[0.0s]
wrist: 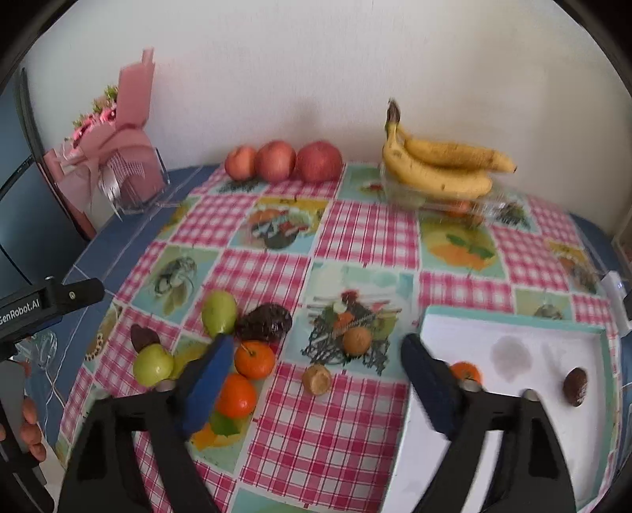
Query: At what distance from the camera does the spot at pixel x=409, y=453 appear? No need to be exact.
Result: Approx. 14 cm
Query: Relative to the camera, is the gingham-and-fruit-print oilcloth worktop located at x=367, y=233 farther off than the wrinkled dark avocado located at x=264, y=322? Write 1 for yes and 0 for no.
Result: 1
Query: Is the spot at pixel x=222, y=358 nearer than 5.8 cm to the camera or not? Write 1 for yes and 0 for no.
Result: 0
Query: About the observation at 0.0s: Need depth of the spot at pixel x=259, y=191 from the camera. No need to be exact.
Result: Approx. 40 cm
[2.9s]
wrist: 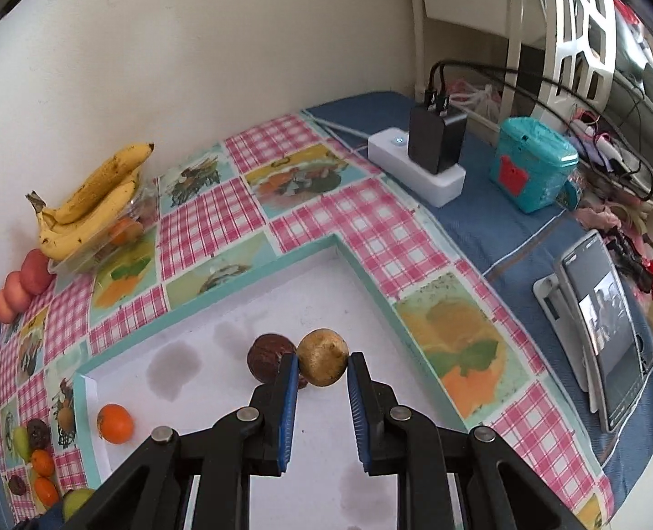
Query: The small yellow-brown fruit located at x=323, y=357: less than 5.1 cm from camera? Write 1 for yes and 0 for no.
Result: 0
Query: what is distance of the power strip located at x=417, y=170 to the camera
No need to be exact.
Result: Approx. 26 cm
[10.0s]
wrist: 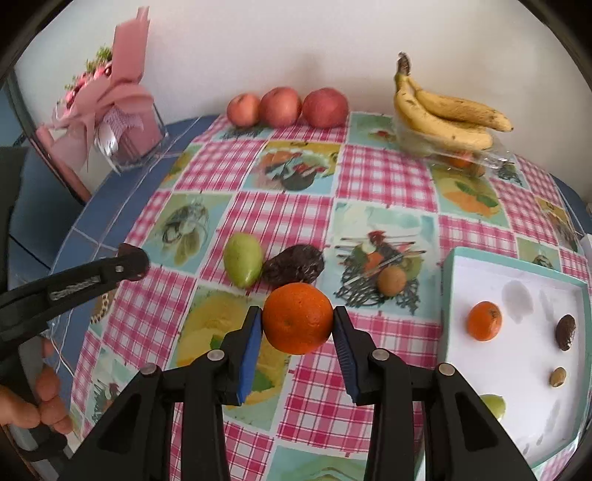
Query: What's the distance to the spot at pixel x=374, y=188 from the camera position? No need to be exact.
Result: Approx. 25 cm
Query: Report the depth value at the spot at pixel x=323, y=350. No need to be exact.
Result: Approx. 18 cm
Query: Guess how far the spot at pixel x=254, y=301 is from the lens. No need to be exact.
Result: Approx. 21 cm
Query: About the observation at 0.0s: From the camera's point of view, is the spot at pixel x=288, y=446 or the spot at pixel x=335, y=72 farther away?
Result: The spot at pixel x=335, y=72
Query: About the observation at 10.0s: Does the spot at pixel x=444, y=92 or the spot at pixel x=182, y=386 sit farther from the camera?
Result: The spot at pixel x=444, y=92
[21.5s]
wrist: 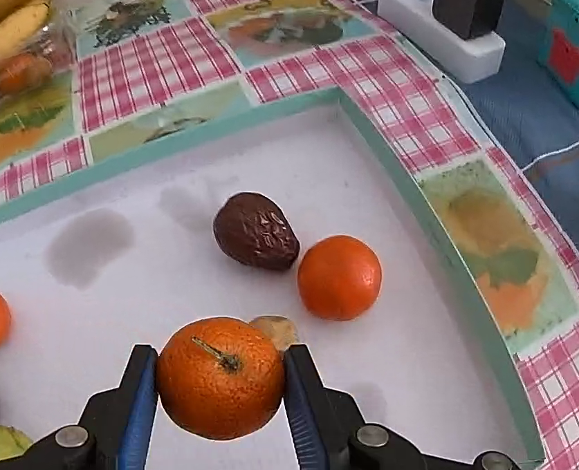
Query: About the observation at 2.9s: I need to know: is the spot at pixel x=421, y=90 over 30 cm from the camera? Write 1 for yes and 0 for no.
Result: 1
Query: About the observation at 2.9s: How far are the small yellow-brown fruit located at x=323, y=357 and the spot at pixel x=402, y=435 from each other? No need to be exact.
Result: Approx. 5 cm
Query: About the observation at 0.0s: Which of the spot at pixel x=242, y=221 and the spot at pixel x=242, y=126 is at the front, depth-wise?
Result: The spot at pixel x=242, y=221
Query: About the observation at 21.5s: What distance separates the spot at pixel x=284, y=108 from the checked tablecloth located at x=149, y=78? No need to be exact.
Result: Approx. 12 cm
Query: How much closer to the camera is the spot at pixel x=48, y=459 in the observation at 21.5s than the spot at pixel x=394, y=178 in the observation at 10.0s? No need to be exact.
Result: 19 cm
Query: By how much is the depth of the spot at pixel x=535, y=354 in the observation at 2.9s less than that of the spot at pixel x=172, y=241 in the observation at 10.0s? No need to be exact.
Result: 9 cm
